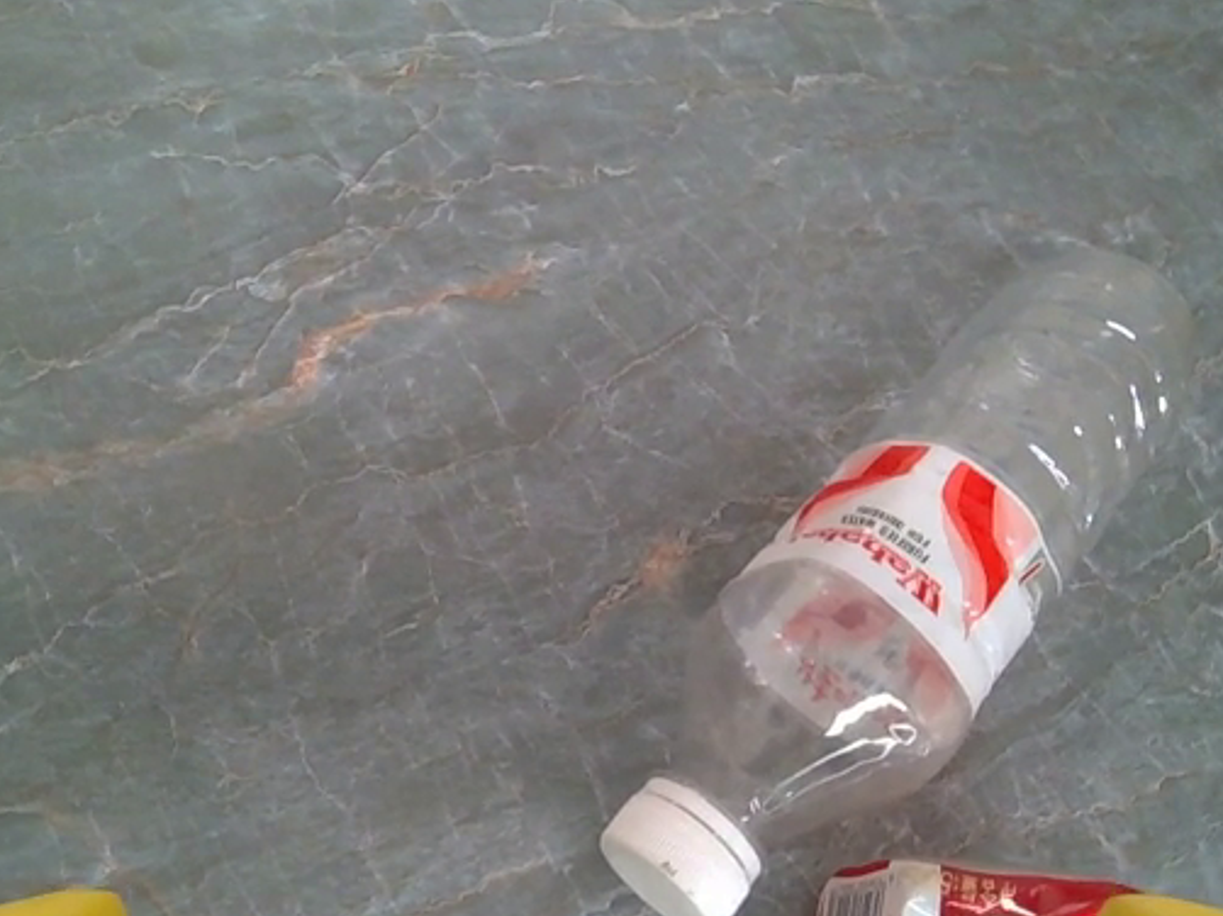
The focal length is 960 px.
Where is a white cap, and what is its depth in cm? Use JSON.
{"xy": [671, 844], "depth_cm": 19.4}
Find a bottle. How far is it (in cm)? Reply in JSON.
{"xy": [849, 654], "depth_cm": 20.7}
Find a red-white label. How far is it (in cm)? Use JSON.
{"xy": [909, 520], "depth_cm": 21.6}
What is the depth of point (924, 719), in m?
0.205
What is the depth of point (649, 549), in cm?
27.1
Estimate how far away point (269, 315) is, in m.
0.270
